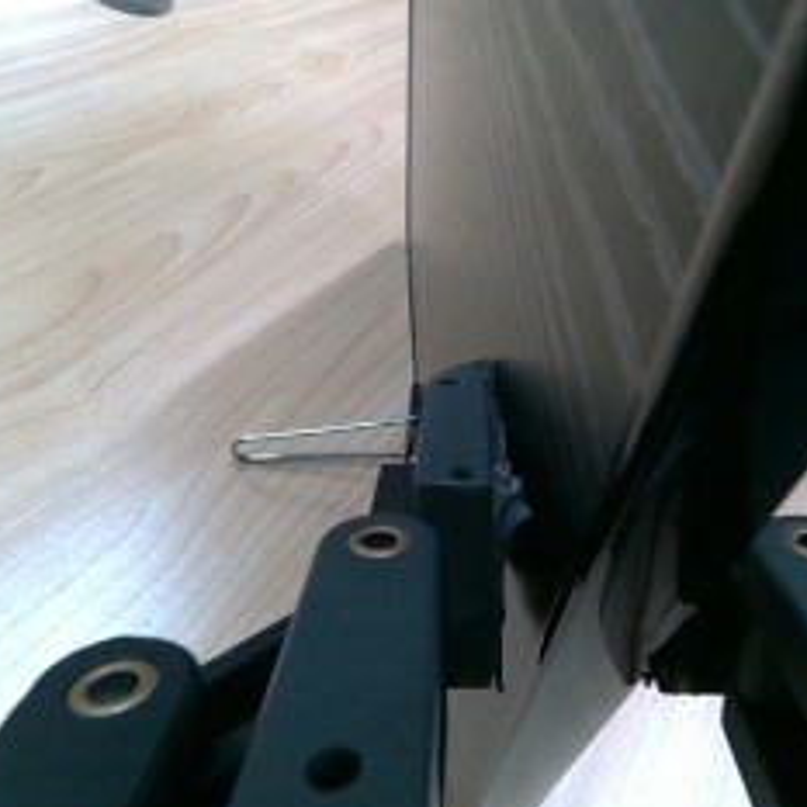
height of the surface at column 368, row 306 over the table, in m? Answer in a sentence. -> It's 0.000 metres up.
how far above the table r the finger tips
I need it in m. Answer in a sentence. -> The tips are 0.173 metres up.
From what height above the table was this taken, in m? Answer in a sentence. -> The camera is at 0.252 metres.
